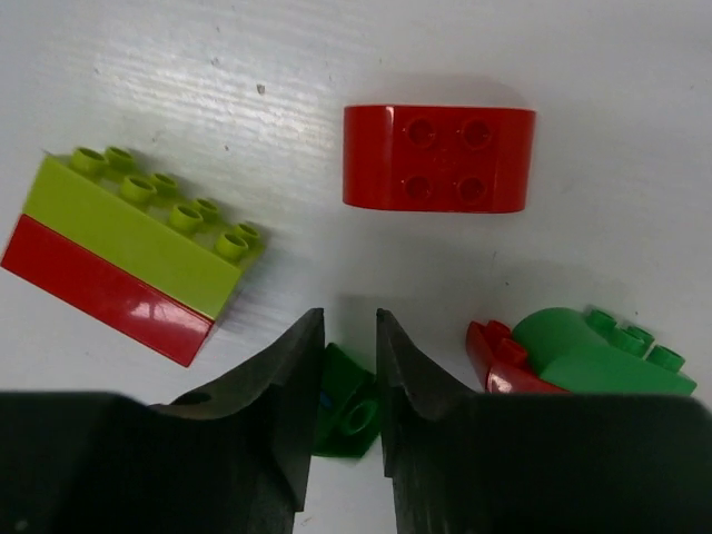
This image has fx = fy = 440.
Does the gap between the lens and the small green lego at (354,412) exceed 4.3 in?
yep
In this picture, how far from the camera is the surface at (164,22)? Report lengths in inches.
5.5 in
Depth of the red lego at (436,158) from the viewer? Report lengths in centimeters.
13.2 cm
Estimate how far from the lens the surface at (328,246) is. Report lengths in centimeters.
15.8 cm
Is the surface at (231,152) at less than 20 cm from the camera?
yep
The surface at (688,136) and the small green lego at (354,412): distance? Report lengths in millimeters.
148 mm
